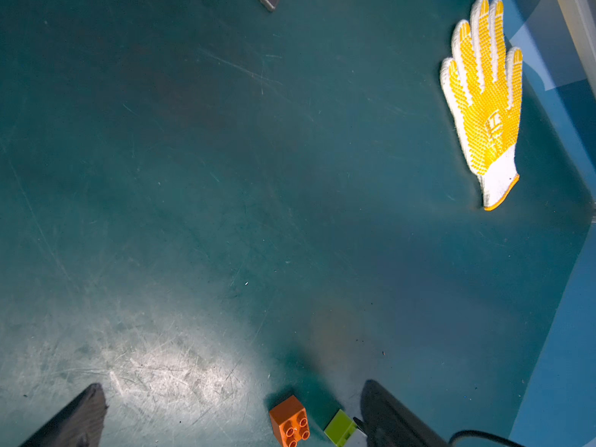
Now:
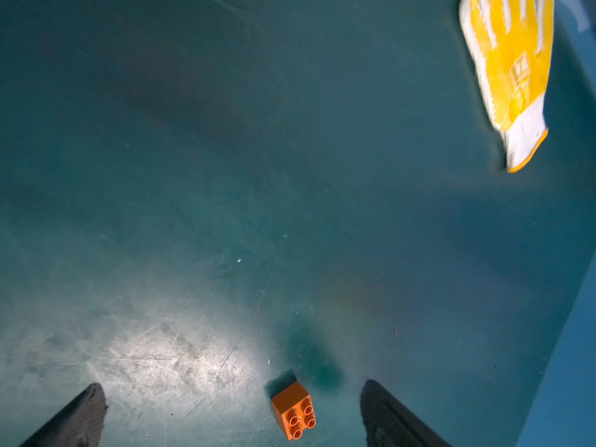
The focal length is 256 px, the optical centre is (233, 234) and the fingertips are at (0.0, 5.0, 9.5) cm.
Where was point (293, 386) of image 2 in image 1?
[290, 400]
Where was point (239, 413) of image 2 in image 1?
[240, 423]
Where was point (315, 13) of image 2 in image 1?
[319, 76]
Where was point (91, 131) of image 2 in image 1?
[129, 170]
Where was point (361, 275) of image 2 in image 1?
[353, 299]
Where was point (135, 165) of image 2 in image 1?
[163, 199]
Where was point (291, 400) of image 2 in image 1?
[288, 413]
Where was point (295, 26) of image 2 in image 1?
[302, 87]
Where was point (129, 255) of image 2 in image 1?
[153, 276]
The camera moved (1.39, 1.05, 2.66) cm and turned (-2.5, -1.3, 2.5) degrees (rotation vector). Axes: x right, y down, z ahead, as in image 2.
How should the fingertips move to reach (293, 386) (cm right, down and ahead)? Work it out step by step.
Same point in image 1: (290, 400)
Lens distortion: small
With the camera's turn undone = (290, 400) rotated by (2.5, 1.3, -2.5) degrees = (301, 383)
Disparity in x = 301 - 293 = 8 px, too small to triangulate
Depth ≈ 24.3 cm
Right of the camera ≈ 5.8 cm
Down from the camera ≈ 13.5 cm
Offset = (right, down, depth) - fingertips = (5.8, 13.5, 24.3) - (0.0, 5.0, 9.5) = (5.8, 8.5, 14.8) cm
Between the fingers? no
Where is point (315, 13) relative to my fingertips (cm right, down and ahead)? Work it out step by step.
Same point in image 1: (319, 76)
Lens distortion: small
With the camera's turn undone = (319, 76) rotated by (2.5, 1.3, -2.5) degrees = (321, 55)
Disparity in y = 55 - 13 = 42 px
Pixels from centre = 55 - 234 = -179 px
Depth = (focal length × move down - pixels from centre × move ahead) / disparity = (256 × 1.05 - (-179) × 2.66) / 42 = (268.8 - (-476.14)) / 42 = 744.94 / 42 = 17.7 cm
Right of the camera ≈ 5.7 cm
Down from the camera ≈ -14.4 cm
Offset = (right, down, depth) - fingertips = (5.7, -14.4, 17.7) - (0.0, 5.0, 9.5) = (5.7, -19.4, 8.2) cm
Between the fingers? no
